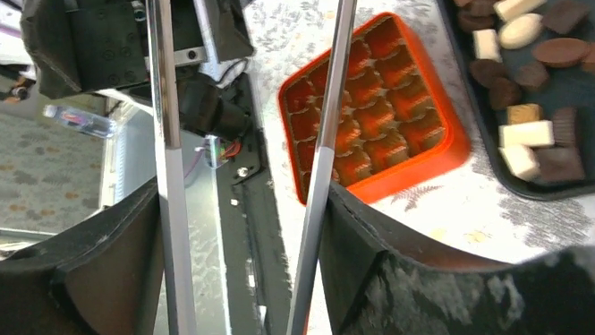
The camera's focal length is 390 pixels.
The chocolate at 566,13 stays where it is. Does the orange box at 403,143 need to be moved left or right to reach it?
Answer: right
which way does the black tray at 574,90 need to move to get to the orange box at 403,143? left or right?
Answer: left
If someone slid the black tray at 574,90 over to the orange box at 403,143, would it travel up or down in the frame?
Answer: down
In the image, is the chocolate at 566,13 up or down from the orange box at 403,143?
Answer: up
